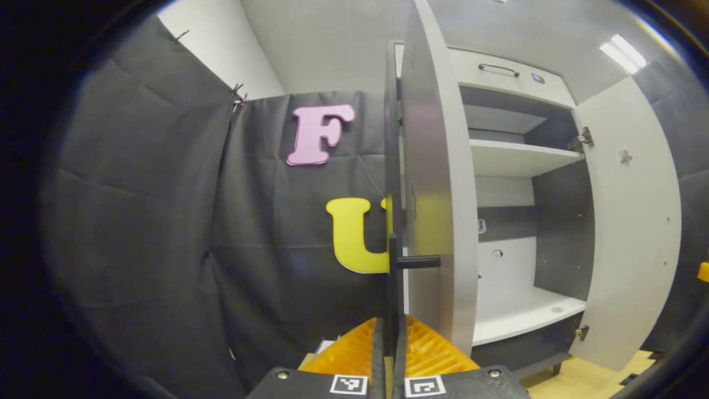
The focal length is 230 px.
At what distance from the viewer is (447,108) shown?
0.093 metres

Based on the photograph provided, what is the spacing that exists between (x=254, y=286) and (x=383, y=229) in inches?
14.79

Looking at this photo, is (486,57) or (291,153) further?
(291,153)

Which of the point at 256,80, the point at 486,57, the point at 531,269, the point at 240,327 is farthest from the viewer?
the point at 256,80

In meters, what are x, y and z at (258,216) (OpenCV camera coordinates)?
(-0.246, 0.046, 0.542)

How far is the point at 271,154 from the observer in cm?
57.0

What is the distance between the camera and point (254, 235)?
1.753 feet

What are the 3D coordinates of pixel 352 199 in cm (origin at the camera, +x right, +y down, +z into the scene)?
(-0.5, -0.1, 52.3)

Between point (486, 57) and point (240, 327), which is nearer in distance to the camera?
point (486, 57)

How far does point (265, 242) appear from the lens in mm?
531

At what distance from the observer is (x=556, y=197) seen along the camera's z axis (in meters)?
0.291

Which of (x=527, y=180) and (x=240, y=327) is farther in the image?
(x=240, y=327)

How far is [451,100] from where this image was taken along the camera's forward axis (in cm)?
9.4

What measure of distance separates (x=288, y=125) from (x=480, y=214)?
53.7 cm

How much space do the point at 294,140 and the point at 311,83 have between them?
48.61 inches

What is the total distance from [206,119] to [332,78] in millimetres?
1184

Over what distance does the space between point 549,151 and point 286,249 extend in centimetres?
57.3

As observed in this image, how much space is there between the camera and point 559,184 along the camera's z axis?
0.281 m

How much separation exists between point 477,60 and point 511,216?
33.0cm

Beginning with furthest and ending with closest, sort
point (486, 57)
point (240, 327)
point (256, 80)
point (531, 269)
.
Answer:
point (256, 80), point (240, 327), point (531, 269), point (486, 57)

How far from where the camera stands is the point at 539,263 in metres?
0.330

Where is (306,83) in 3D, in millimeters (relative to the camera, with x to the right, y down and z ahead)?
(-391, -977, 1476)

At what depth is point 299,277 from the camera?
1.692ft
